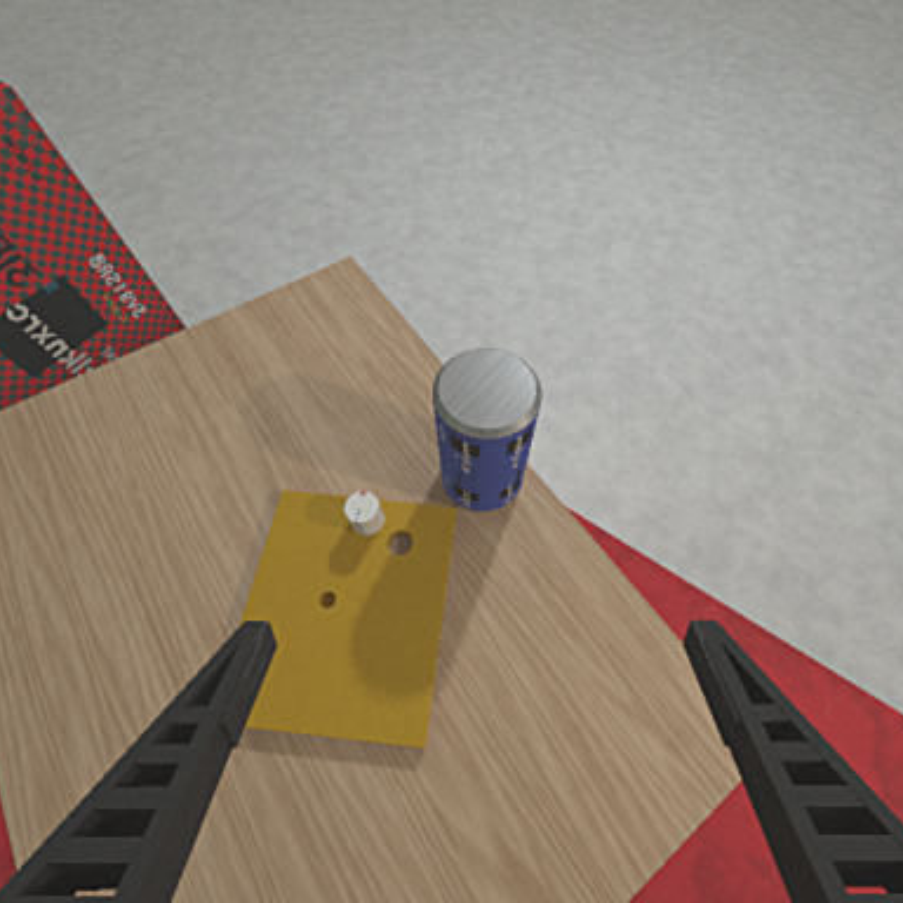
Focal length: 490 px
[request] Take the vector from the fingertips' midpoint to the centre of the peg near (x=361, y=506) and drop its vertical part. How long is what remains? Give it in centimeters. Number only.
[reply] 13.8
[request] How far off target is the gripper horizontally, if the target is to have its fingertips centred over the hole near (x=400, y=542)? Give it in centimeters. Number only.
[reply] 11.0
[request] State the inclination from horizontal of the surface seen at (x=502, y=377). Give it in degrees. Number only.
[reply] 0
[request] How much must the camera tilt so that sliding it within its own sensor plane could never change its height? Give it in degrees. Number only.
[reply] 28
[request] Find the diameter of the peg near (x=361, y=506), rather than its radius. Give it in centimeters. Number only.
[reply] 2.3
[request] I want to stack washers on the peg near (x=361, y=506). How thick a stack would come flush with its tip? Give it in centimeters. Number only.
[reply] 2.7
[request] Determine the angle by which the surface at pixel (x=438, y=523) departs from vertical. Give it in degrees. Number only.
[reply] 90
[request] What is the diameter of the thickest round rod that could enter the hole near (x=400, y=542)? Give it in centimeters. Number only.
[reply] 1.9
